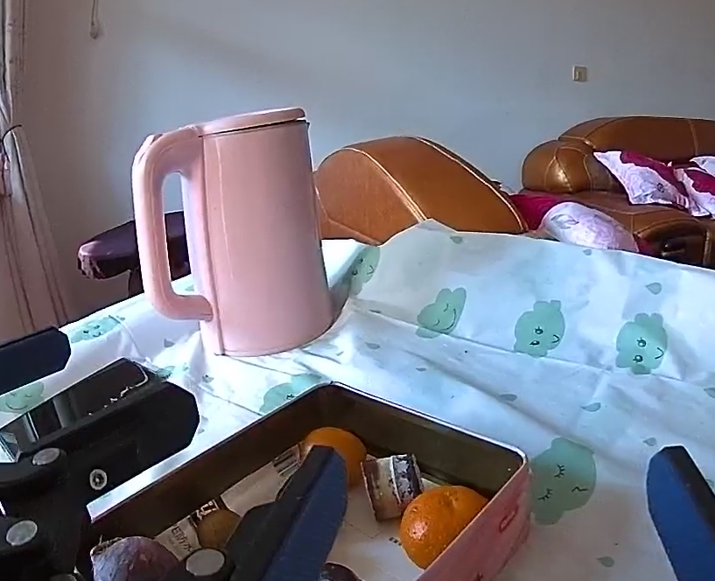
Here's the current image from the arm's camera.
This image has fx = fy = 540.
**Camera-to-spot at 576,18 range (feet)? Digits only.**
8.5

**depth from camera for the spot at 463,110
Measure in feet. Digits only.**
8.5

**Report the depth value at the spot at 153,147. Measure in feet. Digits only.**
1.4

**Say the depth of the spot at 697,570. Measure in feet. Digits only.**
0.2

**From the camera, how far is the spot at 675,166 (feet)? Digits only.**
8.1

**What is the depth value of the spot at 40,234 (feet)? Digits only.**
6.2

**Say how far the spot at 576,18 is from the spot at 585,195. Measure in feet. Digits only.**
3.7

